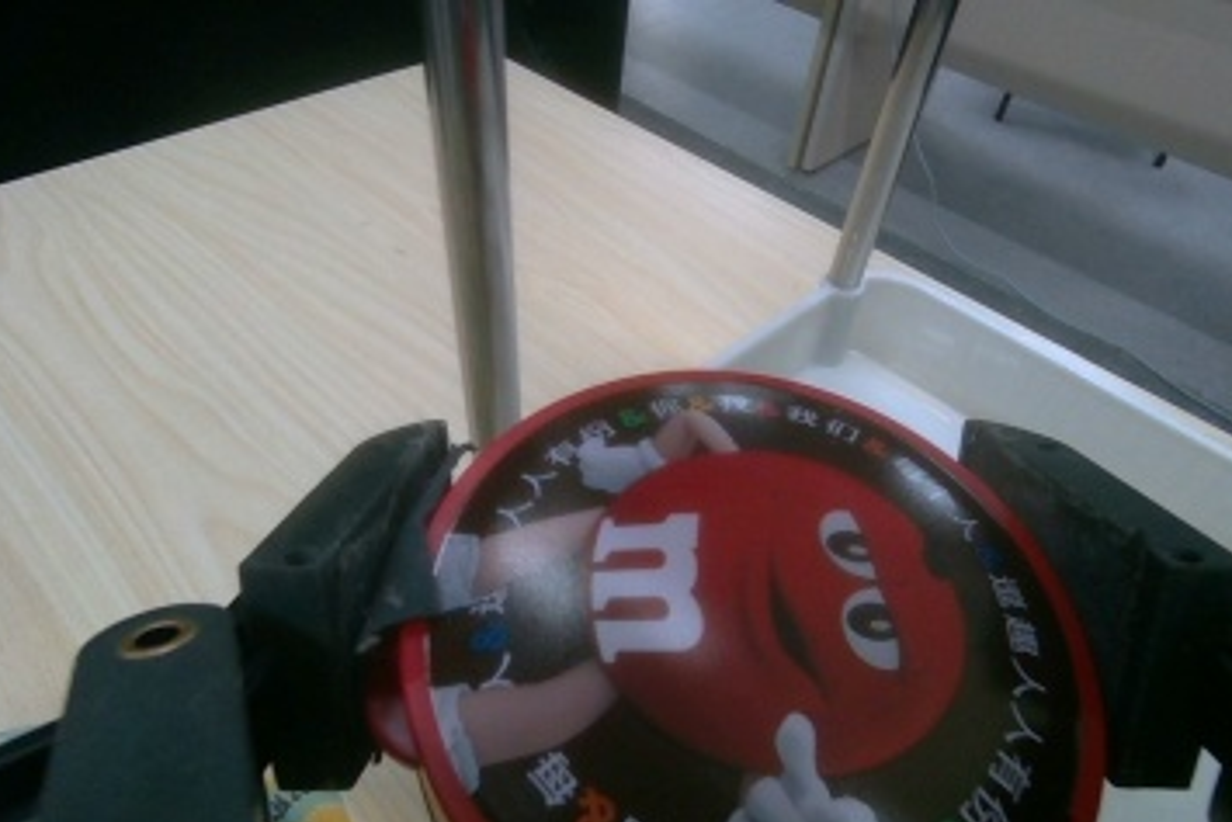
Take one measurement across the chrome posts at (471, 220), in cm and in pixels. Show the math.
Real size: about 1.0 cm
Endpoints: (445, 222), (507, 219)
Size in the image = sqrt((507 - 445)^2 + (222 - 219)^2) = 62 px
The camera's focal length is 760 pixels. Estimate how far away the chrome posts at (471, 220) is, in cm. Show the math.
Distance = focal length * real size / size in the image = 760 * 1.0 / 62 = 12.3 cm
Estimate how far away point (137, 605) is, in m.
0.249
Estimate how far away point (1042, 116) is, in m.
1.884
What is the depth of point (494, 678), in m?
0.069
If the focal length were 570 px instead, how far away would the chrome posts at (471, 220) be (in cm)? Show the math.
Distance = focal length * real size / size in the image = 570 * 1.0 / 62 = 9.2 cm
